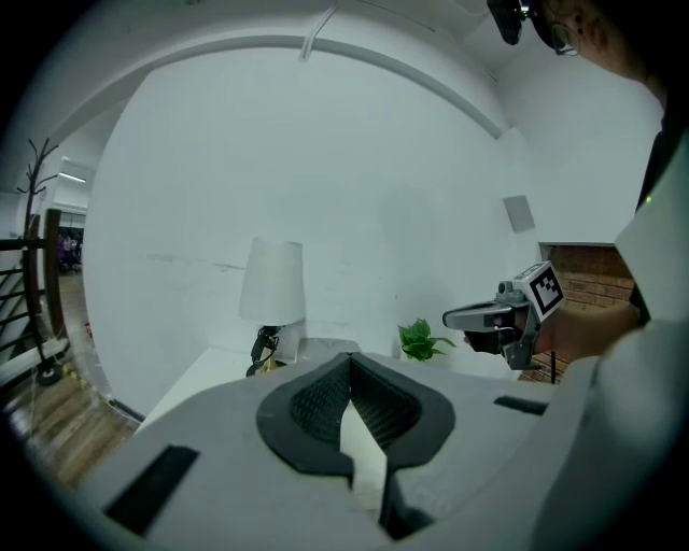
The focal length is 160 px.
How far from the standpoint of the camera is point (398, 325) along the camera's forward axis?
59.6 centimetres

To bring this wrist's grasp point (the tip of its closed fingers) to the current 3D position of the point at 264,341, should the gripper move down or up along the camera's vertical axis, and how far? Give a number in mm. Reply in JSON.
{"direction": "down", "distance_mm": 109}

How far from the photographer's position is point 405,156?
1.757ft

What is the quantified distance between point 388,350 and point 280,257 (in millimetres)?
529

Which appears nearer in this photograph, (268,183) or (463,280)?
(268,183)

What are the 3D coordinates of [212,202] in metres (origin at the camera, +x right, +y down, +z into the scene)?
(-0.429, -0.230, 0.412)

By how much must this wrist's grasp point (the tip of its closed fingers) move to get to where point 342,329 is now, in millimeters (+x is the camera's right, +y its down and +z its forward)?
(-19, 141, 439)

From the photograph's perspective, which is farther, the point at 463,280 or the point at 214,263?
the point at 463,280

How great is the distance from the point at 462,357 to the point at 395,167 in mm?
980

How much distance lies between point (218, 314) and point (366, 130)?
2.766 ft

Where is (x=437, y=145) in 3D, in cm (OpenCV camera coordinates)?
(41.5, -58.5, 56.6)

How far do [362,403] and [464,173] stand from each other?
3.149 ft

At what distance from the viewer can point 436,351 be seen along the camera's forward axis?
48.1 cm

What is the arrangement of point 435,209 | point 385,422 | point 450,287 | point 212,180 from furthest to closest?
point 450,287 > point 435,209 > point 212,180 > point 385,422

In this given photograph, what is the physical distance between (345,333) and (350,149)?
2.136ft

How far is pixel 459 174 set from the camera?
23.78 inches

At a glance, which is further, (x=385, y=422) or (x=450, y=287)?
(x=450, y=287)

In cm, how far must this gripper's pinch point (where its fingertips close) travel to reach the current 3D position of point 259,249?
29.3

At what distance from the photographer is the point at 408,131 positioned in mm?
529

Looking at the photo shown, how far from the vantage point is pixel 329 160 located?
479 millimetres

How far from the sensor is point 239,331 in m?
0.47

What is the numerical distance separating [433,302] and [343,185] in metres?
0.57

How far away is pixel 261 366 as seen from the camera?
0.40 meters

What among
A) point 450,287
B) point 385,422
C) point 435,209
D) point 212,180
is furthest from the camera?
point 450,287

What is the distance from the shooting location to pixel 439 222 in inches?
23.45

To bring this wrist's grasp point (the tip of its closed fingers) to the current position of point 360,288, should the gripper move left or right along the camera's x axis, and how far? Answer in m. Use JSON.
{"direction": "right", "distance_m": 0.040}

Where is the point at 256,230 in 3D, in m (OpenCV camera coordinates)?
(-0.275, -0.134, 0.456)
